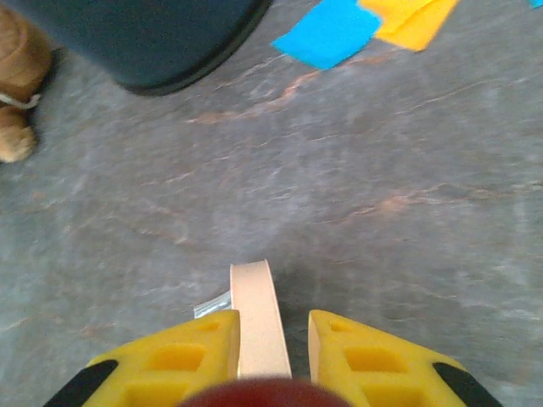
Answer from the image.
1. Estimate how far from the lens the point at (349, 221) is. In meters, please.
0.202
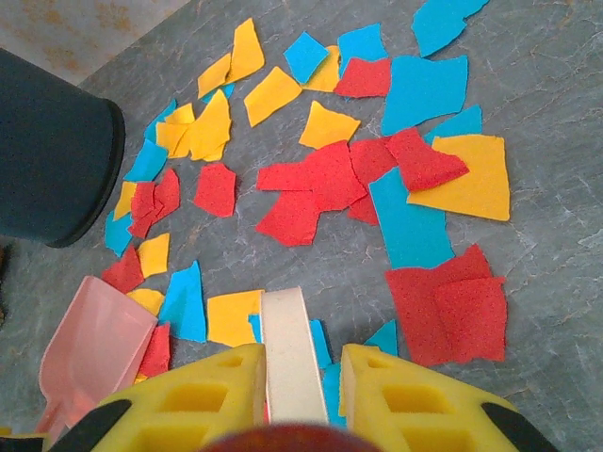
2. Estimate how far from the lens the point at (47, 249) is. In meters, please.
0.540
